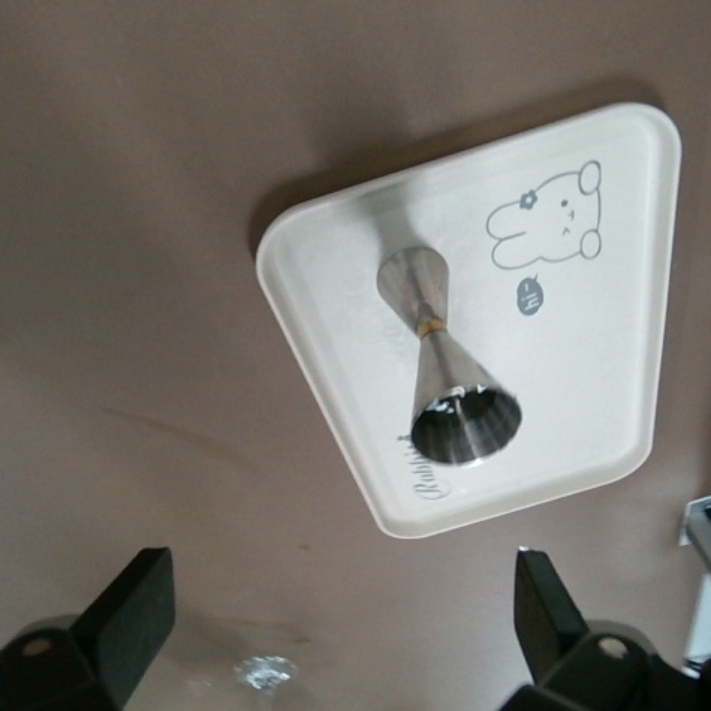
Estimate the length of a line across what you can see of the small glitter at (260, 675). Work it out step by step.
Real span ≈ 6.9 cm
Edges: (235, 675), (297, 675)
Span in the image = 297 - 235 = 62 px
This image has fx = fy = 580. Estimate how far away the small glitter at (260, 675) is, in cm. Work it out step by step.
Depth = focal length · real span / span in the image = 580 · 6.9 / 62 = 64.5 cm
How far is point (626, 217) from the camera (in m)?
0.317
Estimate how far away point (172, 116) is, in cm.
24.9
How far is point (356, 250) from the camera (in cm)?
30.5
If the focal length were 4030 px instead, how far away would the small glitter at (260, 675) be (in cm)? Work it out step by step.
Depth = focal length · real span / span in the image = 4030 · 6.9 / 62 = 448.5 cm
